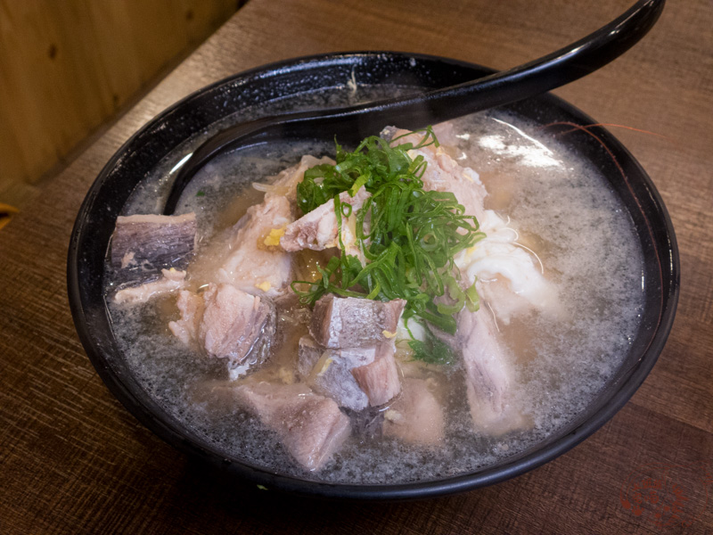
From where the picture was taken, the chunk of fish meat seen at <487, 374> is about 28.6cm away.
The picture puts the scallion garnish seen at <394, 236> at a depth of 29.7cm.
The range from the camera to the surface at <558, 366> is 29.0cm.
